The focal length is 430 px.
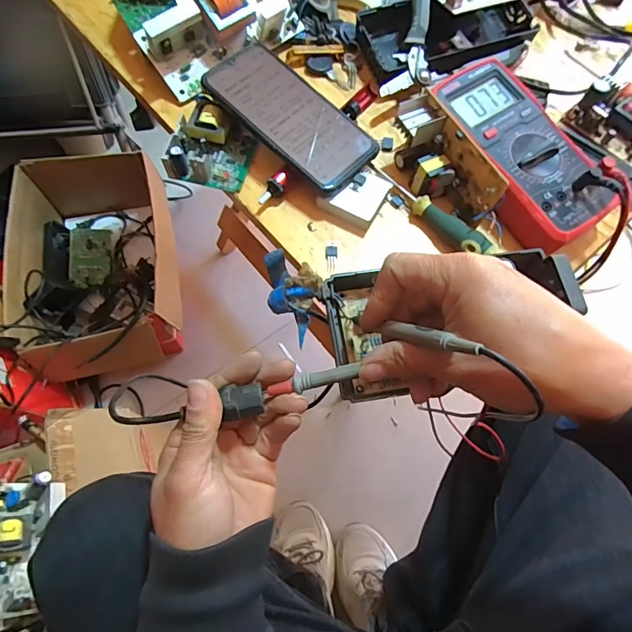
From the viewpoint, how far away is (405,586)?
593mm

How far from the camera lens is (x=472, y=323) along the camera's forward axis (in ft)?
0.741

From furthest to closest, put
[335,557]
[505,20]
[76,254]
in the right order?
[76,254], [335,557], [505,20]

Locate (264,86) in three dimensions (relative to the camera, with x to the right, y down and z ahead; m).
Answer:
(-0.048, -0.214, 0.397)

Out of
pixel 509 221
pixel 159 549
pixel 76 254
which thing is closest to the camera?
pixel 159 549

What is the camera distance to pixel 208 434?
0.880 feet

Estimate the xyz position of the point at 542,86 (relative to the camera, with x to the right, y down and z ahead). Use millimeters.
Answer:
(239, -241, 448)

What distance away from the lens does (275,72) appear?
40.4cm

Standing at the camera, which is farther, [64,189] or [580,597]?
[64,189]

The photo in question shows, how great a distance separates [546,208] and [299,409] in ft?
0.875

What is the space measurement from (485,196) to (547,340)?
193 mm

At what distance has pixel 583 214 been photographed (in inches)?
14.16

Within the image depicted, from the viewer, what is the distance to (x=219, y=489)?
0.267 m

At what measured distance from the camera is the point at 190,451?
26.2 cm

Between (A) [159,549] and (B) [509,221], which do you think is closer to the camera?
(A) [159,549]

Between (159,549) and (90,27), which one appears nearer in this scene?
(159,549)

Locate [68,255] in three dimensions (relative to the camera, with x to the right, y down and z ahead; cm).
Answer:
(-52.4, -12.9, 90.4)

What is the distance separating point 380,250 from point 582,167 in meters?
0.189

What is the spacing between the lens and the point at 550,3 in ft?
1.616

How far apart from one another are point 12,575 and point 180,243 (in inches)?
28.91

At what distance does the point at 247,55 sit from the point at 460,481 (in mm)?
569

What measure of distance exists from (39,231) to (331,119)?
0.742 m

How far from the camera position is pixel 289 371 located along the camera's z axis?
296 millimetres
